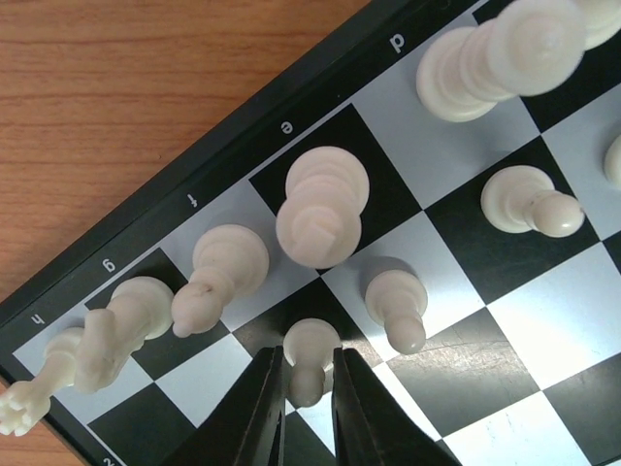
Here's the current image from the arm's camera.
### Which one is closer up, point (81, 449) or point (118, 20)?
Point (118, 20).

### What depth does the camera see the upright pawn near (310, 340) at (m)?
0.099m.

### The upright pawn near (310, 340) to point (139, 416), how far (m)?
0.066m.

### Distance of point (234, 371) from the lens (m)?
0.112m.

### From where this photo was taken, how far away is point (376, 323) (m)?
0.104m.

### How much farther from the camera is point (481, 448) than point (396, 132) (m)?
0.022m.

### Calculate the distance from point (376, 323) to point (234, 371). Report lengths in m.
0.045m.

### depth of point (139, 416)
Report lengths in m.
0.120m.

